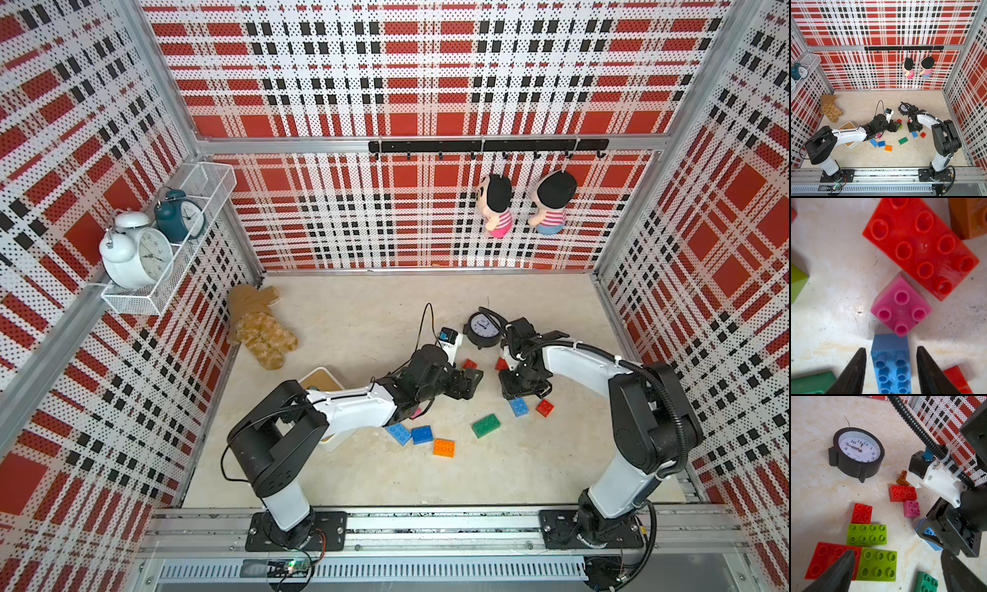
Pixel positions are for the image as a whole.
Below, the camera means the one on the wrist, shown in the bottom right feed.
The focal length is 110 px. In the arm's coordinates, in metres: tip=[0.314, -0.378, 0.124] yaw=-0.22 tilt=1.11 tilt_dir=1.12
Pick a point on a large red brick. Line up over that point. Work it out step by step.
Large red brick: at (823, 557)
Going straight down, the gripper lands at: (879, 560)
Offset right in the image ≈ -0.061 m
Offset up in the image ≈ 0.002 m
Image right, in the arm's axes = (cos(yaw), sin(yaw)) = (cos(-0.22), sin(-0.22)) = (0.976, -0.218)
Image up, in the arm's axes = (-sin(yaw), cos(yaw)) = (0.218, 0.976)
Move = offset right * image right + offset up * image up = -0.061 * (0.976, -0.218) + 0.002 * (0.218, 0.976) = (-0.059, 0.015) m
New position = tip + move = (0.314, -0.378) + (-0.059, 0.015) = (0.255, -0.363) m
Distance to move = sqrt((-0.059)^2 + 0.015^2) = 0.061 m
Lined up to begin with (within 0.02 m)? 0.061 >= 0.02, so no
